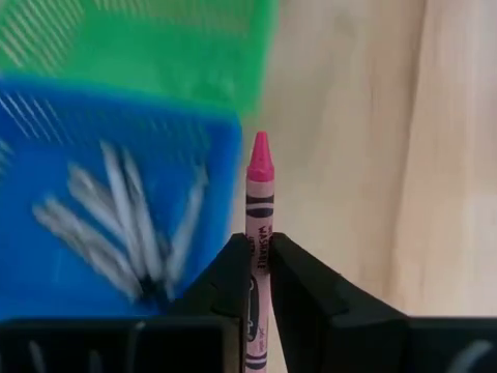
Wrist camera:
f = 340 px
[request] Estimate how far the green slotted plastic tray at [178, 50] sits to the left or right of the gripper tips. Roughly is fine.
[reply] Left 5 cm.
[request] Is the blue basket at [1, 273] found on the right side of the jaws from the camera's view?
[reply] No.
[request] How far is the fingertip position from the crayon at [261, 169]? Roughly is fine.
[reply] 3 cm.
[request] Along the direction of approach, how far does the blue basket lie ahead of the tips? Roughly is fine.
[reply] 6 cm.
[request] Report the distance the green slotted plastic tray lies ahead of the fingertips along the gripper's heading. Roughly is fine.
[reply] 17 cm.
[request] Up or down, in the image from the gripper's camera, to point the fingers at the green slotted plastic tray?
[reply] Up.
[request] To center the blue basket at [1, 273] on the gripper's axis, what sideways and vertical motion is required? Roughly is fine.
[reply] Left 14 cm; down 5 cm.
